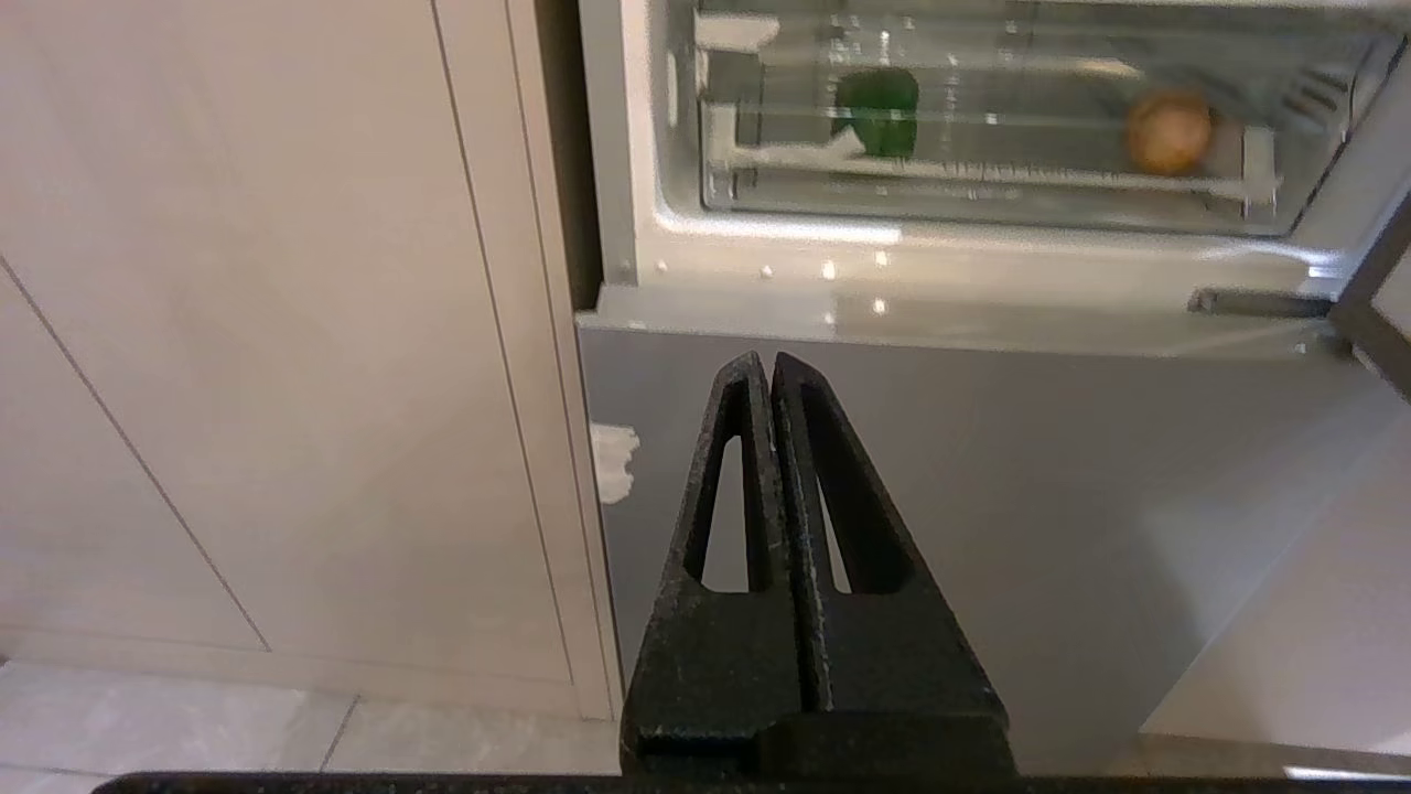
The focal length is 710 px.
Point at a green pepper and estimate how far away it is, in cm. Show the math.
Location: (879, 92)
Opposite edges: (873, 155), (878, 68)
Apparent span = √((878 − 873)² + (155 − 68)²) = 87 px
Actual span ≈ 6.7 cm
Depth = focal length × actual span ÷ apparent span = 710 × 6.7 ÷ 87 = 54.7 cm
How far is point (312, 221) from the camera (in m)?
0.60
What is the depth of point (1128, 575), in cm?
70.2
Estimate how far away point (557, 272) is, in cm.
61.3
